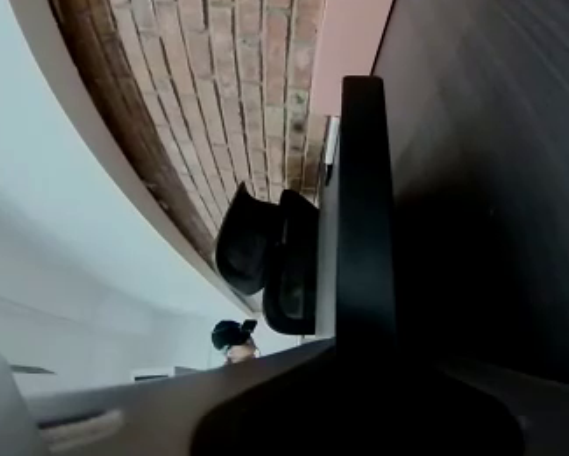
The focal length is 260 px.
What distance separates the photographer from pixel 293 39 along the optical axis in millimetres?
479

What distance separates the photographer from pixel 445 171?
0.090 metres

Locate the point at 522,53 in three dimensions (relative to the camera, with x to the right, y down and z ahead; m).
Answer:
(0.062, -0.049, 0.044)

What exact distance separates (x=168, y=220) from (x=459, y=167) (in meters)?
1.317

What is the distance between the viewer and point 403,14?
0.145 meters

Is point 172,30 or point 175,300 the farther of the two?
point 175,300

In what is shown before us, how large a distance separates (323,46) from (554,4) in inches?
8.60

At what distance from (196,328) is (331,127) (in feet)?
13.638

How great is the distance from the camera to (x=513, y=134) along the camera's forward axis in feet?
0.168

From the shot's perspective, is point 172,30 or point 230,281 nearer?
point 172,30

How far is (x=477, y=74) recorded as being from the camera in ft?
0.220

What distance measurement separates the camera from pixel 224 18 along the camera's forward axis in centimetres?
46.0

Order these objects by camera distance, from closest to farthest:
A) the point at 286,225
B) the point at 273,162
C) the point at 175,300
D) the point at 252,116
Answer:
the point at 252,116
the point at 286,225
the point at 273,162
the point at 175,300

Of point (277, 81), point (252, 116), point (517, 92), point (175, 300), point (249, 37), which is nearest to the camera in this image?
point (517, 92)

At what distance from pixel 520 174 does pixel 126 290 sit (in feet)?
10.725

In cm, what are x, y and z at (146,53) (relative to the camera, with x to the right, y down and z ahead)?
(-34.4, -38.8, 55.1)

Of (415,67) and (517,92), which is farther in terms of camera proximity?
(415,67)

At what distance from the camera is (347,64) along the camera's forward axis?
0.226m

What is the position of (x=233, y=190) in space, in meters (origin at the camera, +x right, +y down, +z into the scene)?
(-0.195, -0.140, 1.035)

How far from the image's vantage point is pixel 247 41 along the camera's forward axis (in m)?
0.499

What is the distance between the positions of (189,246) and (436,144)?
5.085 ft

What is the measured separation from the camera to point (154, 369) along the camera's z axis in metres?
3.737

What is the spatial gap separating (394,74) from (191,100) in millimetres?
642
